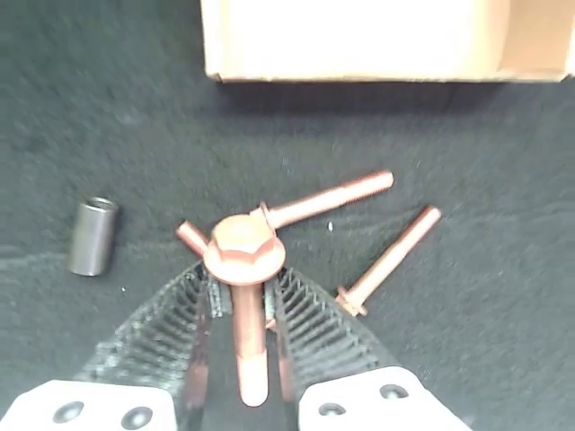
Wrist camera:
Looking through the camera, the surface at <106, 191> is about 18.7 centimeters away.
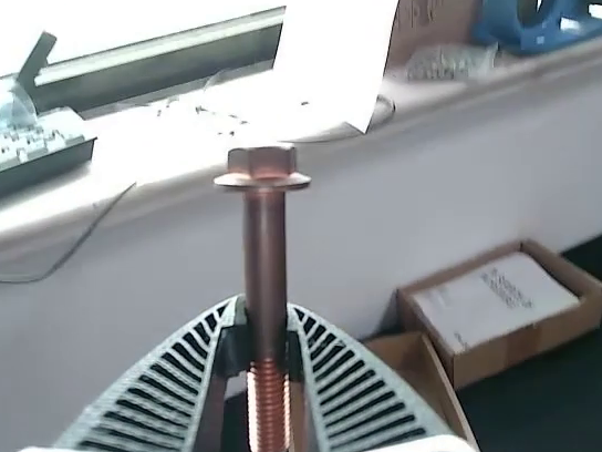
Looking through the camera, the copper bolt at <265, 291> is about 12.2 centimeters away.
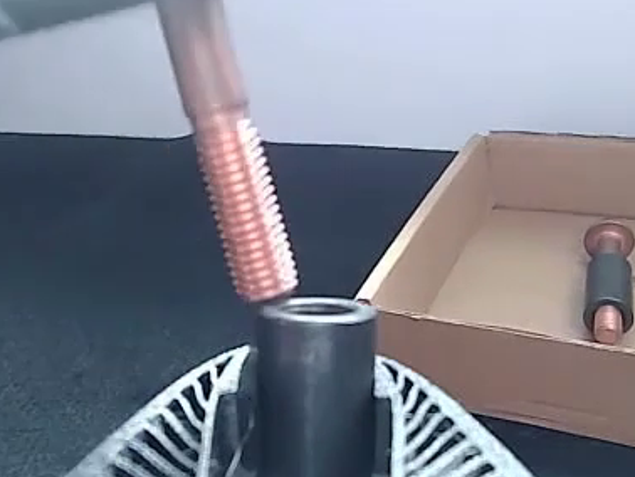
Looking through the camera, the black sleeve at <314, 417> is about 11.8 centimeters away.
